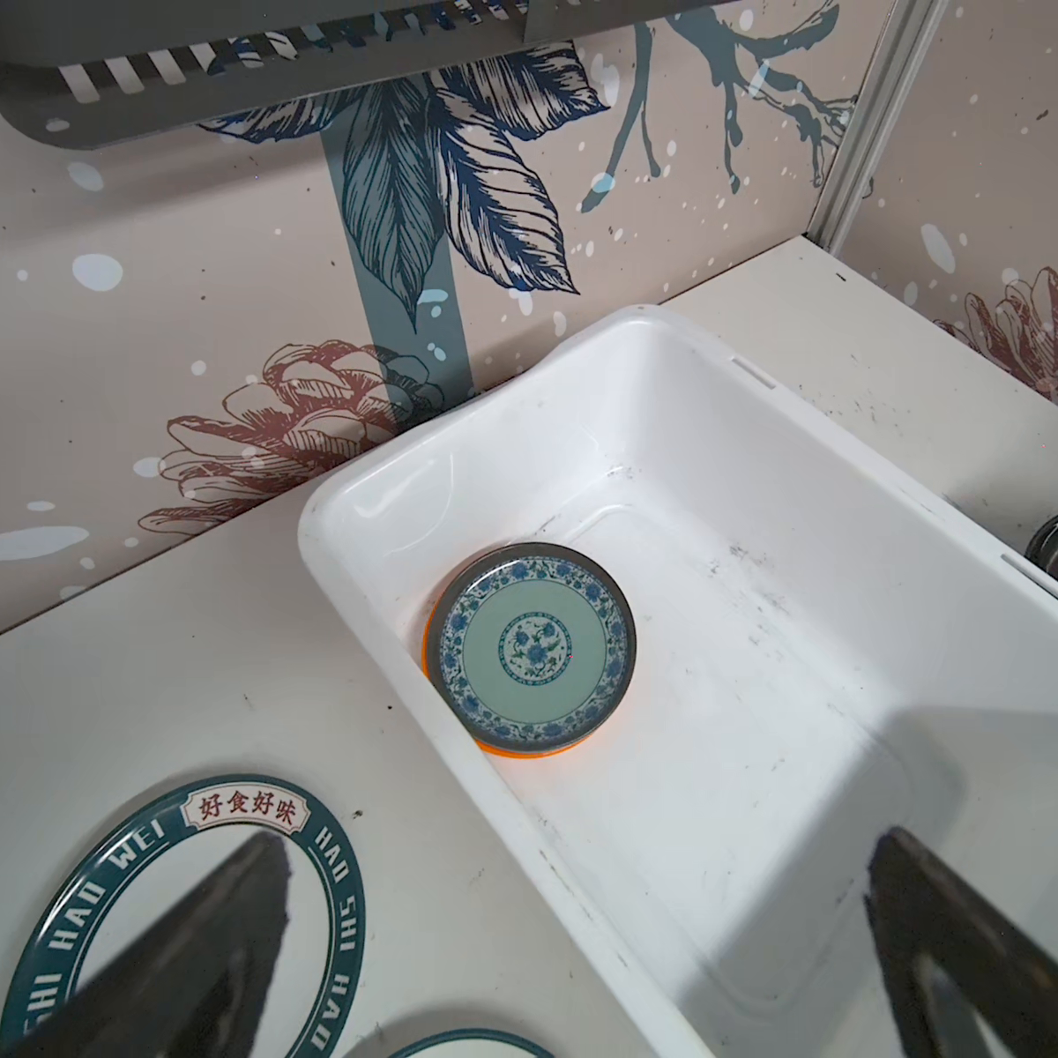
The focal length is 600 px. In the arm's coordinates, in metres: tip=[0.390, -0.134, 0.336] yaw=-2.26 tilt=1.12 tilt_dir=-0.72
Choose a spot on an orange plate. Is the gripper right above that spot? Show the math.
Orange plate: pixel (512, 752)
Spot straight below the gripper: (541, 969)
Offset right in the picture: about -0.022 m
Offset up in the picture: about 0.109 m
Picture right, in the arm's axes = (cos(yaw), sin(yaw)) = (cos(-2.26), sin(-2.26)) = (-0.636, -0.772)
Picture up, in the arm's axes = (-sin(yaw), cos(yaw)) = (0.772, -0.636)
Move = offset right * picture right + offset up * picture up = -0.022 * (-0.636, -0.772) + 0.109 * (0.772, -0.636) = (0.098, -0.052) m
Target = tip + move = (0.390, -0.134) + (0.098, -0.052) = (0.488, -0.186) m
Length of the move = sqrt(0.098^2 + (-0.052)^2) = 0.111 m
Lined up (within 0.02 m)? 0.111 >= 0.02, so no
